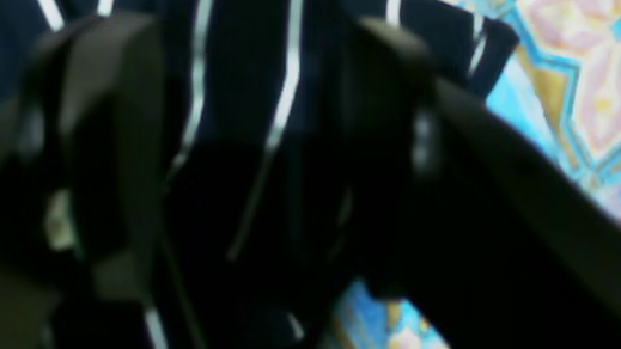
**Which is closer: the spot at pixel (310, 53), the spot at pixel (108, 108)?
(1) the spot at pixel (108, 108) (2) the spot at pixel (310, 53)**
(1)

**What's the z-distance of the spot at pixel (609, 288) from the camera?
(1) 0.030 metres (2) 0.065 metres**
(2)

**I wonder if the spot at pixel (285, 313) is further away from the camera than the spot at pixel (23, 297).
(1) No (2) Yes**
(2)

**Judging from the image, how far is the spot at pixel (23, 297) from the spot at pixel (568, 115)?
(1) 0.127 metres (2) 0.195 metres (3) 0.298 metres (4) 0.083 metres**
(2)

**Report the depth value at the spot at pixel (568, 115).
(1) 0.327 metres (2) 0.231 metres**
(2)

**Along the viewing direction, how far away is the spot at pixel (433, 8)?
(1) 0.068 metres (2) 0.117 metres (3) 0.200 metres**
(3)

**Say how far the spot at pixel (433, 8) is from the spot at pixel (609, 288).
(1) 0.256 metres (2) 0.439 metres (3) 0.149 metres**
(3)

